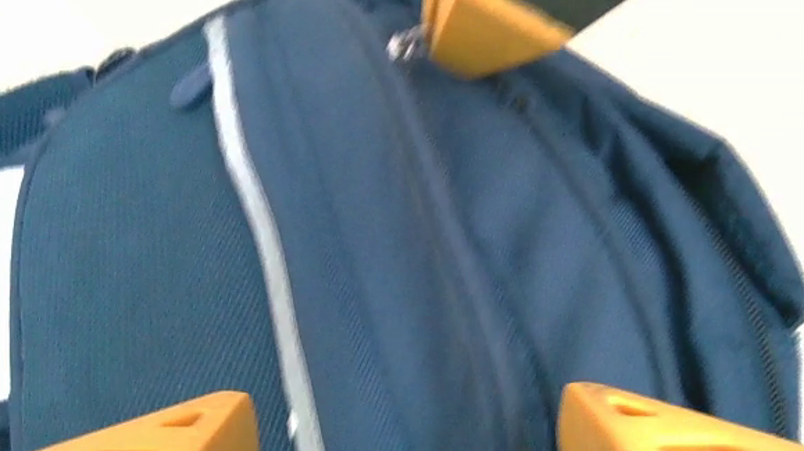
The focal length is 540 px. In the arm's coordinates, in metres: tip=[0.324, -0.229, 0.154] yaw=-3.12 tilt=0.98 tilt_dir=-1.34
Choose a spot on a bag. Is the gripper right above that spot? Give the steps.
Bag: pixel (307, 222)
Spot straight below the gripper: (455, 437)
Gap right in the image: about -0.042 m
Gap up in the image: about 0.060 m
Image right, in the arm's axes = (cos(yaw), sin(yaw)) = (cos(-3.12), sin(-3.12)) = (-1.000, -0.022)
Image up, in the arm's axes = (-sin(yaw), cos(yaw)) = (0.022, -1.000)
Move = gap right * image right + gap up * image up = -0.042 * (-1.000, -0.022) + 0.060 * (0.022, -1.000) = (0.043, -0.059) m
New position = tip + move = (0.324, -0.229) + (0.043, -0.059) = (0.367, -0.288) m
Length of the move = sqrt(0.043^2 + (-0.059)^2) = 0.073 m
Lined up (within 0.02 m)? 0.073 >= 0.02, so no
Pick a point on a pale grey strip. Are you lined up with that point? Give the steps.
Pale grey strip: pixel (214, 29)
Spot straight below the gripper: (455, 437)
Gap right in the image: about -0.090 m
Gap up in the image: about 0.151 m
Image right, in the arm's axes = (cos(yaw), sin(yaw)) = (cos(-3.12), sin(-3.12)) = (-1.000, -0.022)
Image up, in the arm's axes = (-sin(yaw), cos(yaw)) = (0.022, -1.000)
Move = gap right * image right + gap up * image up = -0.090 * (-1.000, -0.022) + 0.151 * (0.022, -1.000) = (0.093, -0.149) m
New position = tip + move = (0.324, -0.229) + (0.093, -0.149) = (0.417, -0.378) m
Length of the move = sqrt(0.093^2 + (-0.149)^2) = 0.176 m
Lined up (within 0.02 m)? 0.176 >= 0.02, so no
